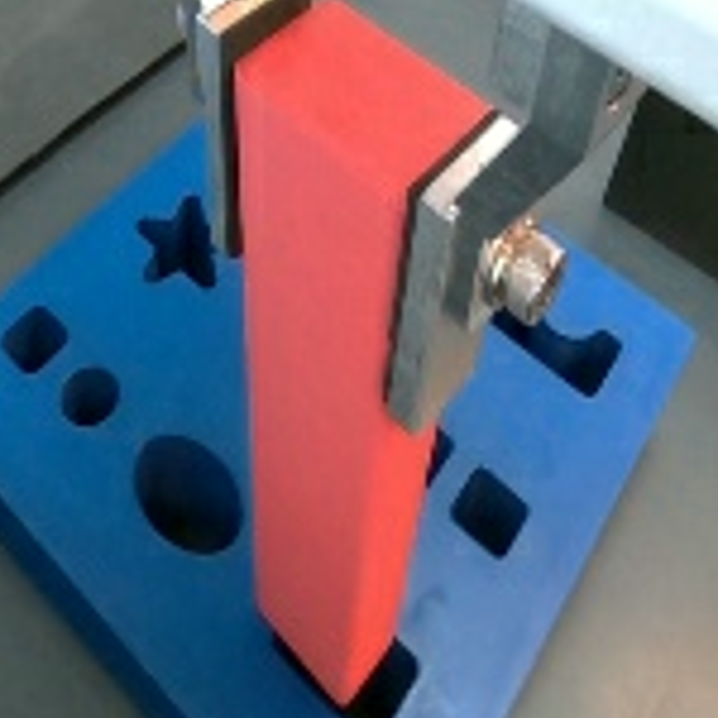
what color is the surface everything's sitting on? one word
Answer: Gray
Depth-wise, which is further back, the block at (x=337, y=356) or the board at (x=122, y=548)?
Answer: board
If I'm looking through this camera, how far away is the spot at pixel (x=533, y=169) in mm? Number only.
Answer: 107
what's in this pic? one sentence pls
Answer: A metal gripper holds a long red rectangular block at a cutout in a blue board that has various shaped holes.
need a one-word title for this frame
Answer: Insertion
